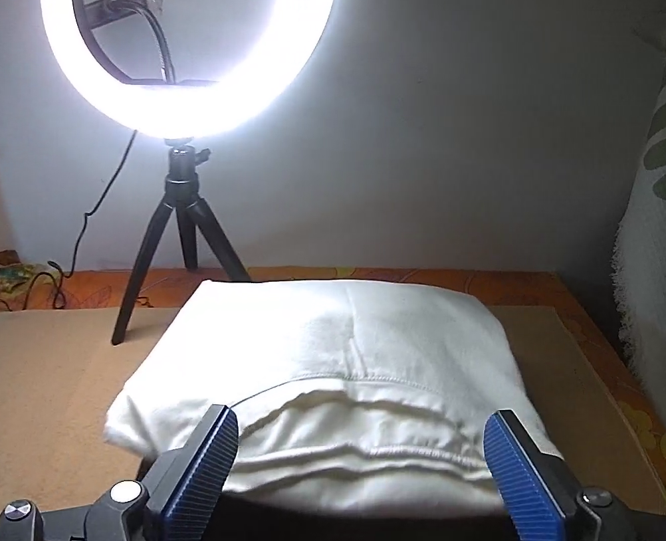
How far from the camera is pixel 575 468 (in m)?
0.263

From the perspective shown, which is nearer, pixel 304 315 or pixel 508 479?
pixel 508 479

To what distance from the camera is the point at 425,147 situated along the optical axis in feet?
1.340

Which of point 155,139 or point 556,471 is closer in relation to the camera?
point 556,471

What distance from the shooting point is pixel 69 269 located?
0.465 meters

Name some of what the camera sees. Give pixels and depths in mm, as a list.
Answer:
- plain pale wall (487,72): 358 mm
- orange patterned sheet (520,288): 470 mm
- small black tripod (182,190): 330 mm

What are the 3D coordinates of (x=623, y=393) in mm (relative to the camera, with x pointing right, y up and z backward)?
(298, -123, -330)

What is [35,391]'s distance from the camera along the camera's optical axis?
0.947 feet

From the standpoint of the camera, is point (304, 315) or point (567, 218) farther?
point (567, 218)

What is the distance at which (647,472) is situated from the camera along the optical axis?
9.80 inches

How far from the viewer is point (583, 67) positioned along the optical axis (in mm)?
341

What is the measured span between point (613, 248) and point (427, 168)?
290 millimetres

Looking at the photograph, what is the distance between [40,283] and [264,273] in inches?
11.78

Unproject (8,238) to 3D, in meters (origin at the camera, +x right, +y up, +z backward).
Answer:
(-0.461, 0.055, -0.445)

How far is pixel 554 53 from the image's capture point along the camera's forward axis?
1.107 ft

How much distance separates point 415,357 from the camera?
242 mm

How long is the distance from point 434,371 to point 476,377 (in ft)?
0.103

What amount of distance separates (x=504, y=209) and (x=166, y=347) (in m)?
0.389
